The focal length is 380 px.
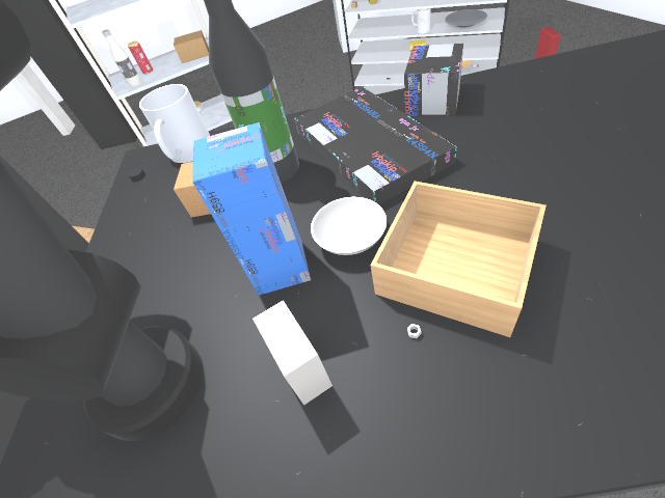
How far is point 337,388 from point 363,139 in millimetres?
378

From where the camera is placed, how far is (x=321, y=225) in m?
0.515

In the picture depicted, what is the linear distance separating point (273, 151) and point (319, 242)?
17.7 centimetres

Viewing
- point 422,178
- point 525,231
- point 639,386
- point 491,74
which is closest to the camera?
point 639,386

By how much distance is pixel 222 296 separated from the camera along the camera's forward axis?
48.8cm

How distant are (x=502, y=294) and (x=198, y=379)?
341mm

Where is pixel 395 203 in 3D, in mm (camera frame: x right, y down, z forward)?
(88, -64, 540)

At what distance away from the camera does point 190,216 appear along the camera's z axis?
59.9 centimetres

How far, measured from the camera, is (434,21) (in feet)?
7.017

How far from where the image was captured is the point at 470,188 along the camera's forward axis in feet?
1.753

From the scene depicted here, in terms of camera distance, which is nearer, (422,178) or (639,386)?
(639,386)

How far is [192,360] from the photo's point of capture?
1.331 ft

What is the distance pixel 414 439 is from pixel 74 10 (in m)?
2.101

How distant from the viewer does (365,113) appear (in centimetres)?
64.3

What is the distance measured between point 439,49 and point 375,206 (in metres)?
0.338

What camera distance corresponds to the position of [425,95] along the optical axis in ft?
2.081

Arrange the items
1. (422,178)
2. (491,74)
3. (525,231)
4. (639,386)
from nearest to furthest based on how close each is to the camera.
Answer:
1. (639,386)
2. (525,231)
3. (422,178)
4. (491,74)

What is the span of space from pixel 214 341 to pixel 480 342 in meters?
0.294

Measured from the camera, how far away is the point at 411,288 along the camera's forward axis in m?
0.406

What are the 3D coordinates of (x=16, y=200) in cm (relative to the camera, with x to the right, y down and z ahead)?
(-18.3, -2.8, 22.2)

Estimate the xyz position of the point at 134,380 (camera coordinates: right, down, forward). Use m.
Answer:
(-0.184, 0.122, 0.357)

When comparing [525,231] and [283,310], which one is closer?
[283,310]

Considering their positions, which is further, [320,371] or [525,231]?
[525,231]
